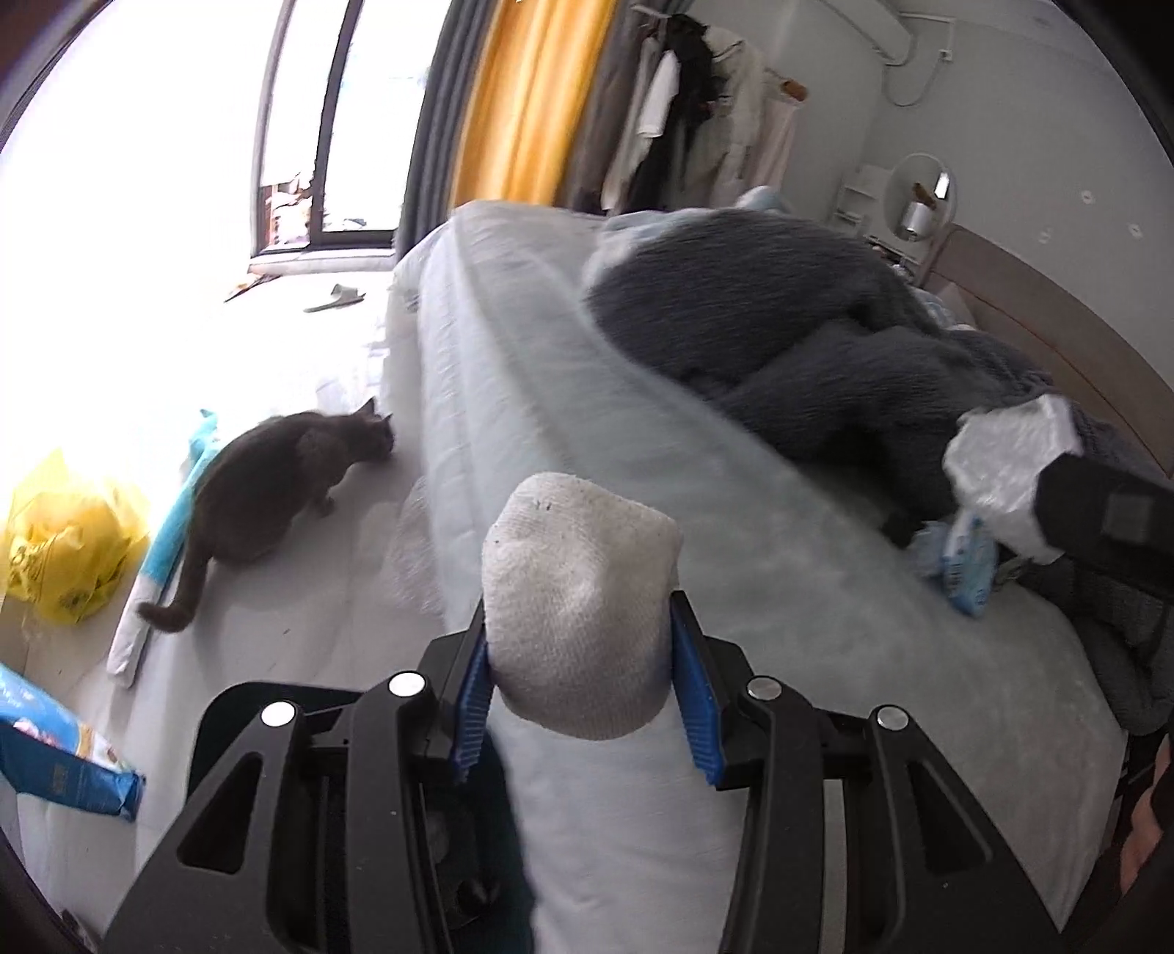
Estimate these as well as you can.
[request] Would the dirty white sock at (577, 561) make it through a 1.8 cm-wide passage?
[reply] No
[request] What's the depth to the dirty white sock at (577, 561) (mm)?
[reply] 101 mm
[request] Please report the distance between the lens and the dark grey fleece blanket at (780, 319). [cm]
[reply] 24.0 cm
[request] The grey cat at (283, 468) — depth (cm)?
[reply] 56.7 cm
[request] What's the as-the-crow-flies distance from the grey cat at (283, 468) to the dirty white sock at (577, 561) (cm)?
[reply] 64.8 cm
